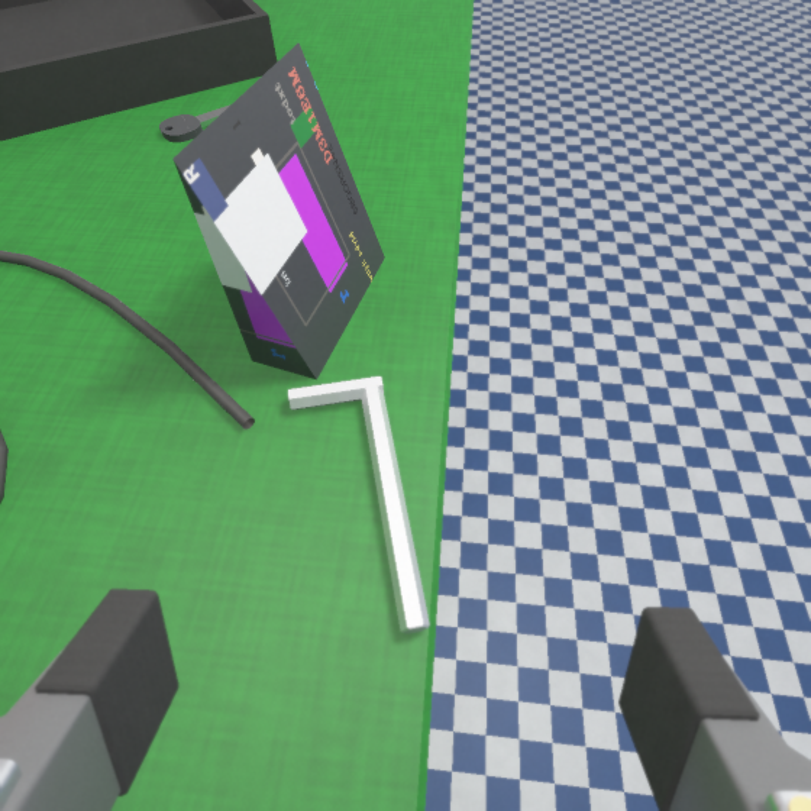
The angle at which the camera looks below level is 56 deg.
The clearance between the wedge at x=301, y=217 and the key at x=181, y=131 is 116 mm.
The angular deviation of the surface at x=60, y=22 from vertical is 90 deg.
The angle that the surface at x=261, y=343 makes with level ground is 90 deg.
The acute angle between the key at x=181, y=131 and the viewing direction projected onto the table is 52 deg.
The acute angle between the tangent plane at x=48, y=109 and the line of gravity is 0 deg.
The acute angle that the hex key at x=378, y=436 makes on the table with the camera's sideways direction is 79 deg.
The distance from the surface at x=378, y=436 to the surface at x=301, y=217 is 75 mm.
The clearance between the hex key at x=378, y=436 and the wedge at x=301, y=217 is 6 mm.
